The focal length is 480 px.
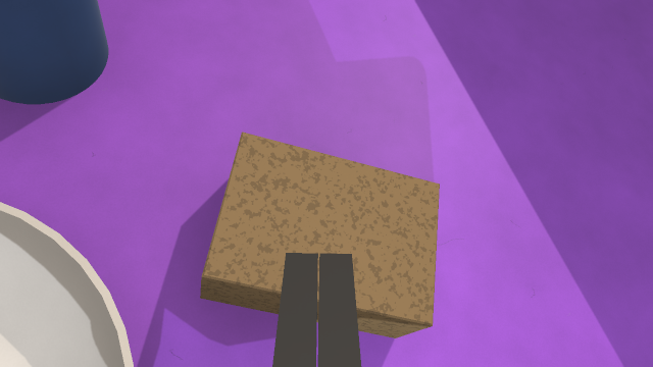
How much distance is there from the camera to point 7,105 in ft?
0.824

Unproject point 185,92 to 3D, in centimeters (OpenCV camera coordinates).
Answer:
(-8.3, -5.4, 28.1)

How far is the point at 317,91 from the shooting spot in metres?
0.305

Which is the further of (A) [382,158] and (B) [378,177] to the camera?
(A) [382,158]

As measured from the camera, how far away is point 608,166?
0.341m

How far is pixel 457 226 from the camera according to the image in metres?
0.289

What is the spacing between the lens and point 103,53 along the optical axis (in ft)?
0.876

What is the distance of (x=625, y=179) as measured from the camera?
340mm

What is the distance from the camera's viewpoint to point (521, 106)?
344mm

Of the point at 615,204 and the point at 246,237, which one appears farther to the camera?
the point at 615,204

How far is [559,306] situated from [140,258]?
0.782ft

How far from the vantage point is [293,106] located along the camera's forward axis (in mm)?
295

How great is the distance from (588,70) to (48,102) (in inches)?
14.98

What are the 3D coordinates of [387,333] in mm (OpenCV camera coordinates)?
(31, 76, 242)

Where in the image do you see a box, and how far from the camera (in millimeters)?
(325,219), 219 millimeters

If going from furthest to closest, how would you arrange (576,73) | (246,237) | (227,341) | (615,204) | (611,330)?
1. (576,73)
2. (615,204)
3. (611,330)
4. (227,341)
5. (246,237)

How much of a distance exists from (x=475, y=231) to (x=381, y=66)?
127mm

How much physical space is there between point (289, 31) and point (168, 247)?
16.5cm
